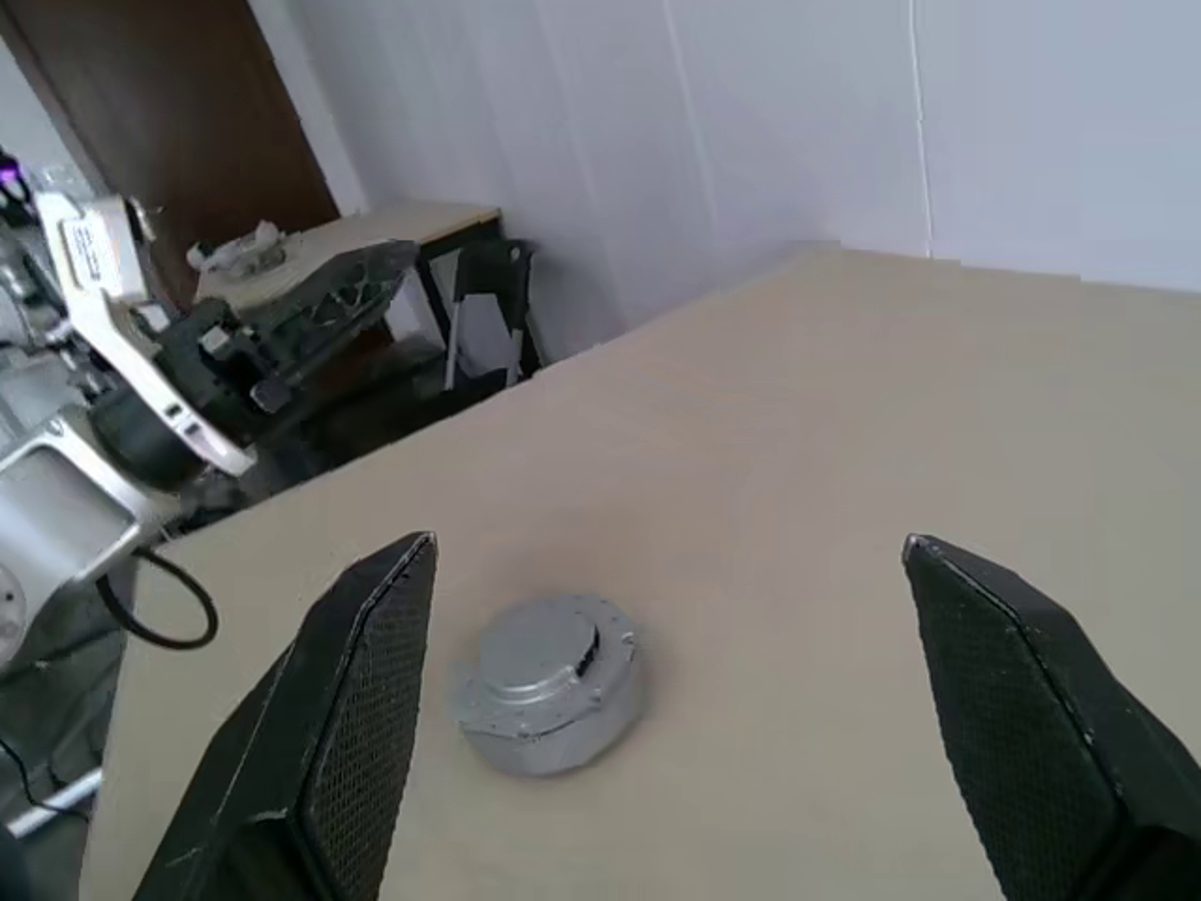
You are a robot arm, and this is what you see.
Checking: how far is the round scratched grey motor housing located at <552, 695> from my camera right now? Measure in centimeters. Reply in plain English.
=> The distance from the camera to the round scratched grey motor housing located at <552, 695> is 29.4 cm.
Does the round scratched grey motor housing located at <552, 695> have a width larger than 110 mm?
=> no
